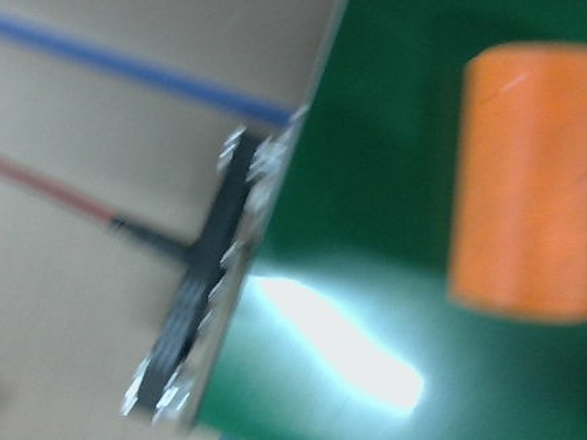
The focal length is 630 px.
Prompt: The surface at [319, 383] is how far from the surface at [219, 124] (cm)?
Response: Roughly 13.3 centimeters in a straight line.

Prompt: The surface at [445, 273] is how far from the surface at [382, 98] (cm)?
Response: Roughly 6.5 centimeters in a straight line.

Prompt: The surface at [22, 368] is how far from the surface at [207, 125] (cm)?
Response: Roughly 15.5 centimeters in a straight line.

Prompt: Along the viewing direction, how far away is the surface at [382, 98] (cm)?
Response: Somewhere near 21.8 centimeters.

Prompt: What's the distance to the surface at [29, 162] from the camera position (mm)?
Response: Estimated at 310 millimeters.

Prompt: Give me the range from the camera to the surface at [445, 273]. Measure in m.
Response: About 0.221 meters from the camera.

